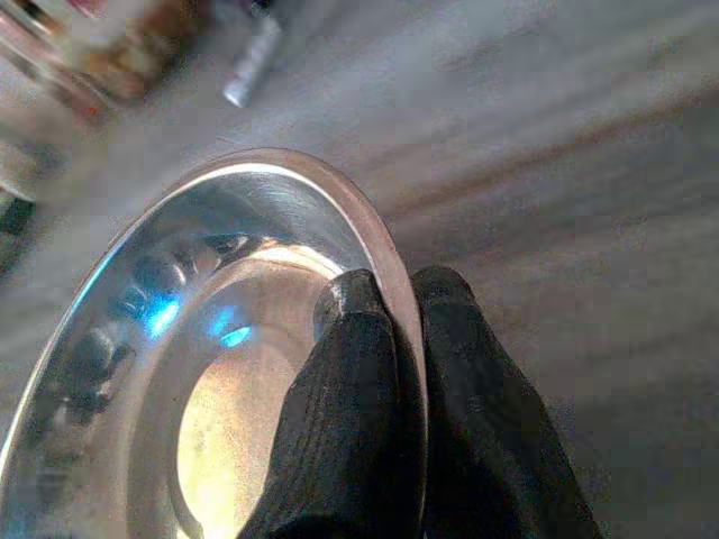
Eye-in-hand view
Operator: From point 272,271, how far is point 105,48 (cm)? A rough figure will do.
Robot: 33
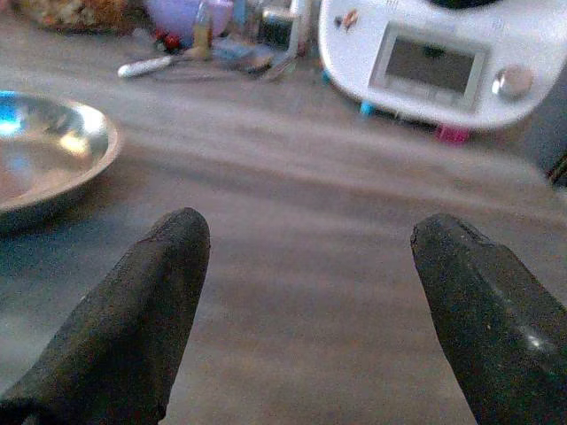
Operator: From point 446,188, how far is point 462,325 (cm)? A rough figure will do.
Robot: 22
